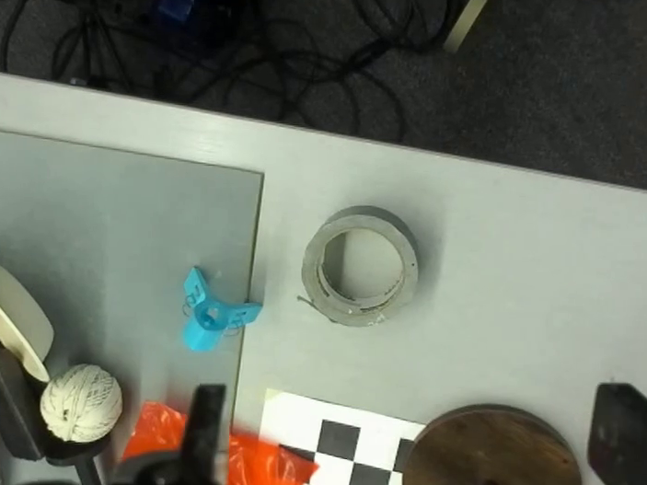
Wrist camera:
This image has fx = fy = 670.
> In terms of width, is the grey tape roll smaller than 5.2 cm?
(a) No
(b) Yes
(a) No
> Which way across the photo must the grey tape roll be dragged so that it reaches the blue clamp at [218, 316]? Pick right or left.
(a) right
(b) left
(b) left
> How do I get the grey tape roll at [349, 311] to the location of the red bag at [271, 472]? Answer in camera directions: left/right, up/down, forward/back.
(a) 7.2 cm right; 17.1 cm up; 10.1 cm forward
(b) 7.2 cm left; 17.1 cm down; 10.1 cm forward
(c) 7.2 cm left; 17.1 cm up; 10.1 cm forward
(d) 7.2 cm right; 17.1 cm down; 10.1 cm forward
(b) 7.2 cm left; 17.1 cm down; 10.1 cm forward
